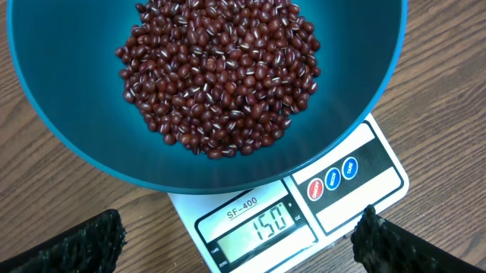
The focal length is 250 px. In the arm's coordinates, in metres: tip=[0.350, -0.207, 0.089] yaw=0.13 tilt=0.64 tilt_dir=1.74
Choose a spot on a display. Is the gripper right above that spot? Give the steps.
Display: pixel (270, 223)
Spot straight below the gripper: (245, 206)
Gap right in the picture ≈ 0.018 m
Gap up in the picture ≈ -0.011 m
Picture right, in the arm's axes = (cos(yaw), sin(yaw)) = (cos(0.13), sin(0.13)) = (0.992, 0.130)
Picture up, in the arm's axes = (-sin(yaw), cos(yaw)) = (-0.130, 0.992)
Move = gap right · picture right + gap up · picture up = 0.018 · (0.992, 0.130) + (-0.011) · (-0.130, 0.992) = (0.019, -0.009) m
Target = tip + move = (0.350, -0.207) + (0.019, -0.009) = (0.369, -0.216) m
Distance to move = √(0.019² + (-0.009)²) = 0.021 m
Lined up (within 0.02 m)? 0.021 ≥ 0.02, so no
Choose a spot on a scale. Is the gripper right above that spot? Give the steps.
Scale: pixel (357, 198)
Spot straight below the gripper: (245, 206)
Gap right in the picture ≈ 0.077 m
Gap up in the picture ≈ 0.006 m
Picture right, in the arm's axes = (cos(yaw), sin(yaw)) = (cos(0.13), sin(0.13)) = (0.992, 0.130)
Picture up, in the arm's axes = (-sin(yaw), cos(yaw)) = (-0.130, 0.992)
Move = gap right · picture right + gap up · picture up = 0.077 · (0.992, 0.130) + 0.006 · (-0.130, 0.992) = (0.076, 0.016) m
Target = tip + move = (0.350, -0.207) + (0.076, 0.016) = (0.426, -0.191) m
Distance to move = √(0.076² + 0.016²) = 0.078 m
Lined up (within 0.02 m)? 0.078 ≥ 0.02, so no
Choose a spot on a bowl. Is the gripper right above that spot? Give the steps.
Bowl: pixel (68, 114)
Spot straight below the gripper: (245, 206)
Gap right in the picture ≈ -0.077 m
Gap up in the picture ≈ 0.044 m
Picture right, in the arm's axes = (cos(yaw), sin(yaw)) = (cos(0.13), sin(0.13)) = (0.992, 0.130)
Picture up, in the arm's axes = (-sin(yaw), cos(yaw)) = (-0.130, 0.992)
Move = gap right · picture right + gap up · picture up = -0.077 · (0.992, 0.130) + 0.044 · (-0.130, 0.992) = (-0.082, 0.034) m
Target = tip + move = (0.350, -0.207) + (-0.082, 0.034) = (0.268, -0.173) m
Distance to move = √((-0.082)² + 0.034²) = 0.089 m
Lined up (within 0.02 m)? 0.089 ≥ 0.02, so no
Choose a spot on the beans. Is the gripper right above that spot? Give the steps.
Beans: pixel (220, 76)
Spot straight below the gripper: (245, 206)
Gap right in the picture ≈ -0.014 m
Gap up in the picture ≈ 0.075 m
Picture right, in the arm's axes = (cos(yaw), sin(yaw)) = (cos(0.13), sin(0.13)) = (0.992, 0.130)
Picture up, in the arm's axes = (-sin(yaw), cos(yaw)) = (-0.130, 0.992)
Move = gap right · picture right + gap up · picture up = -0.014 · (0.992, 0.130) + 0.075 · (-0.130, 0.992) = (-0.024, 0.073) m
Target = tip + move = (0.350, -0.207) + (-0.024, 0.073) = (0.326, -0.134) m
Distance to move = √((-0.024)² + 0.073²) = 0.077 m
Lined up (within 0.02 m)? 0.077 ≥ 0.02, so no
